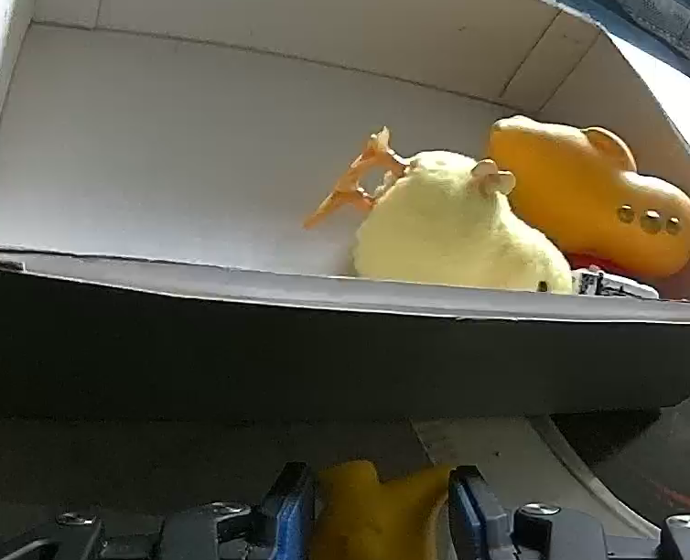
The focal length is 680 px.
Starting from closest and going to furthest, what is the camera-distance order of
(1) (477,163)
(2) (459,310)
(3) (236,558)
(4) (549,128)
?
(3) (236,558) < (2) (459,310) < (1) (477,163) < (4) (549,128)

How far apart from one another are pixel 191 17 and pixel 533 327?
206 millimetres

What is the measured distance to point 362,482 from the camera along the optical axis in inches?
6.11

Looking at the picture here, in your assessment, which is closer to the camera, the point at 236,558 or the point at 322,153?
the point at 236,558

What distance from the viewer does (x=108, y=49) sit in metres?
0.267

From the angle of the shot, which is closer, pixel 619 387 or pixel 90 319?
pixel 90 319

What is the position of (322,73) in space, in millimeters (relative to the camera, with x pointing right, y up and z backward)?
(-11, 97, -310)

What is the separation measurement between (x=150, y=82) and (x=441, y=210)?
0.139m

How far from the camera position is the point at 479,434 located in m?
0.223

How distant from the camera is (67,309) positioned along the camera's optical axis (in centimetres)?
12.9

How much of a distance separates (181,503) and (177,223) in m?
0.096

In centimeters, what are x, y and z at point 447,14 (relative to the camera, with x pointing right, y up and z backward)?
(4.7, 12.6, -30.3)

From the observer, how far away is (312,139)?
0.278m

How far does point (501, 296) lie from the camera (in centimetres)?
16.2

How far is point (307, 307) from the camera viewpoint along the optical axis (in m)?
0.141

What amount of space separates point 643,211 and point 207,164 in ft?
0.539

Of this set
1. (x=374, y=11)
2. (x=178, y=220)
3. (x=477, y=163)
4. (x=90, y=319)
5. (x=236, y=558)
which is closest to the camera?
(x=236, y=558)

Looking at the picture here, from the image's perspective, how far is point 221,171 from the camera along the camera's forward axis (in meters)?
0.249

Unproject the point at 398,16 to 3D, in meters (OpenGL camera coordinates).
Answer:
(0.024, 0.124, -0.301)

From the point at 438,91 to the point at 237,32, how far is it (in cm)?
10.8

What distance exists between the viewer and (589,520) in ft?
0.313

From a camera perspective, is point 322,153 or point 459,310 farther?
point 322,153

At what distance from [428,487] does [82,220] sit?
139 mm
